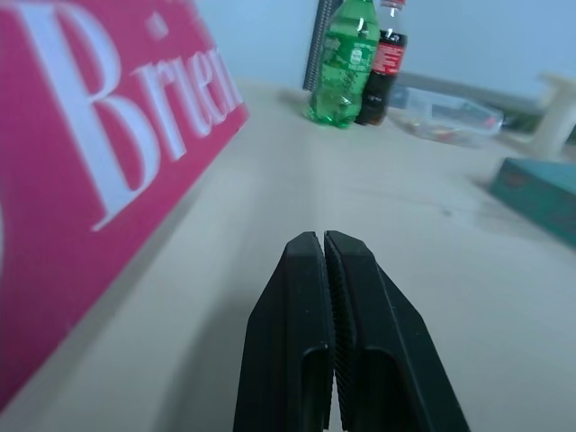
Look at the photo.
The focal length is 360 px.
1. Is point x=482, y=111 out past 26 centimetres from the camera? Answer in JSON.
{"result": true}
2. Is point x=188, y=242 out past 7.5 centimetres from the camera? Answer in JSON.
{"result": true}
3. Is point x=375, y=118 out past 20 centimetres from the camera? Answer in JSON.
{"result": true}
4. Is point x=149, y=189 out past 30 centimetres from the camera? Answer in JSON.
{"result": false}
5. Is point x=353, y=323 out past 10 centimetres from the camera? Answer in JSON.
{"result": false}
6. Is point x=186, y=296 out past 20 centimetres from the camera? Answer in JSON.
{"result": false}
